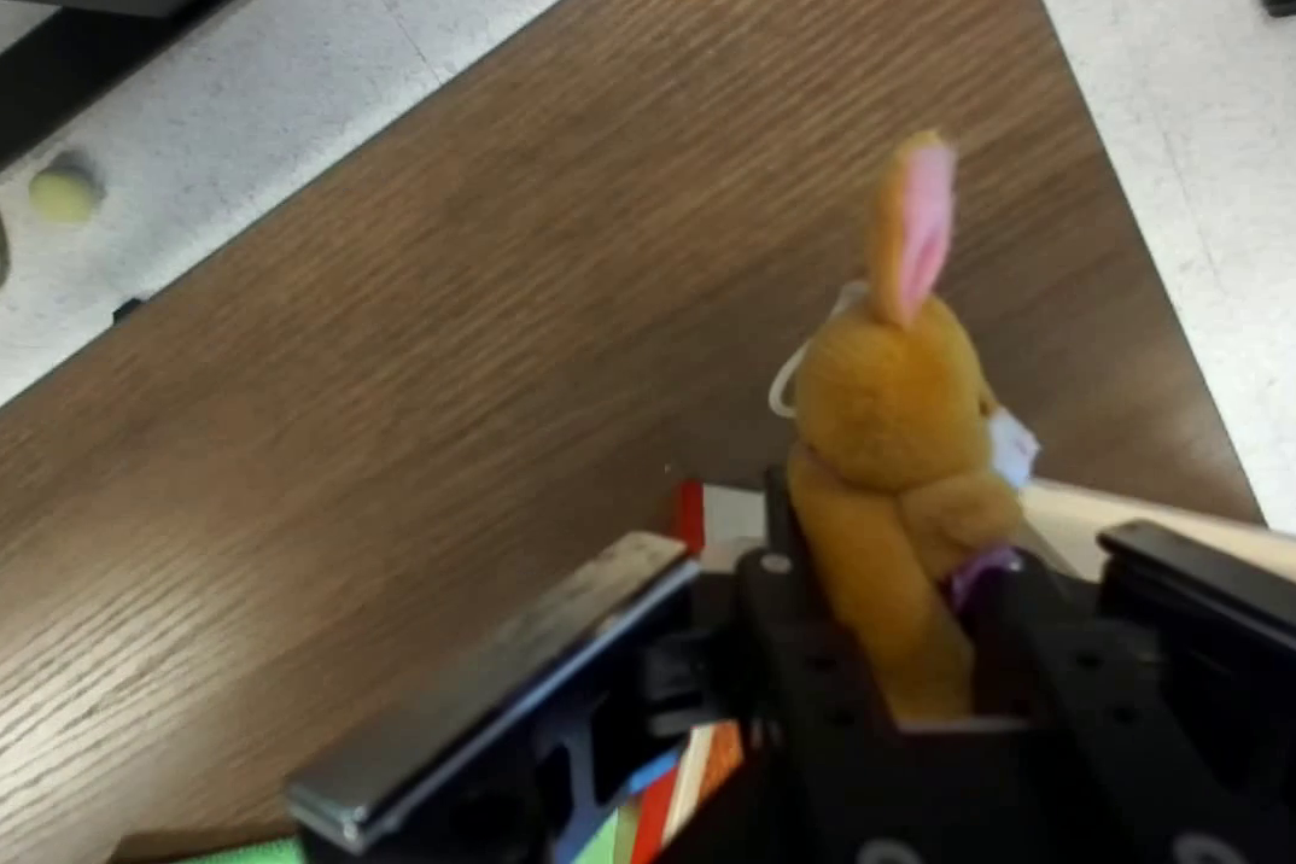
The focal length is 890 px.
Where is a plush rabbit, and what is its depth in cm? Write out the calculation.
Location: (902, 491)
Opposite edges: (788, 468), (1000, 409)
Apparent size = sqrt((1000 - 788)**2 + (468 - 409)**2) = 220 px
Actual size ~ 3.5 cm
Depth = focal length * actual size / apparent size = 890 * 3.5 / 220 = 14.2 cm
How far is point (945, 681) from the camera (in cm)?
11.3
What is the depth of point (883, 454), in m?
0.134
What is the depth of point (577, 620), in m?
0.111
